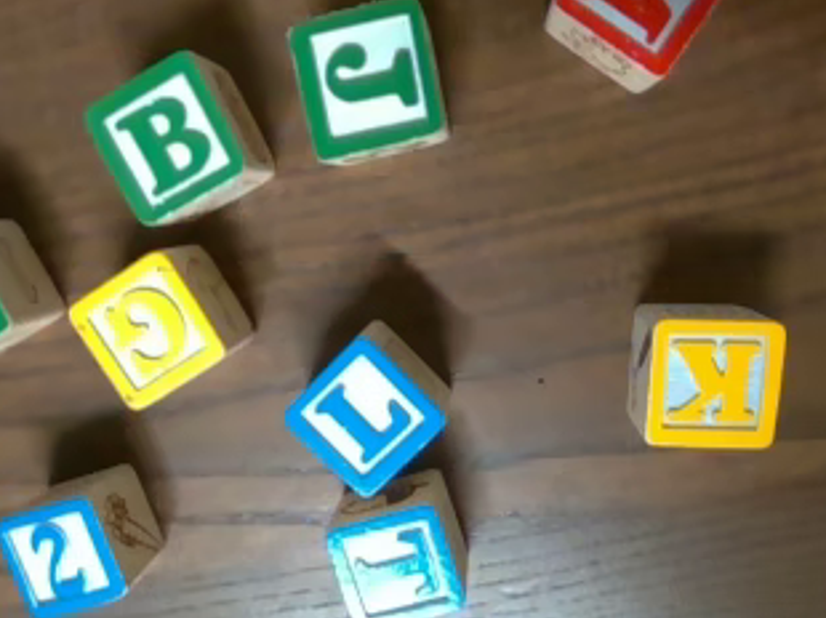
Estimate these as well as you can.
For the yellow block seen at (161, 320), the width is 37 millimeters.
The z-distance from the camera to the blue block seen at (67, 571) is 231 millimeters.
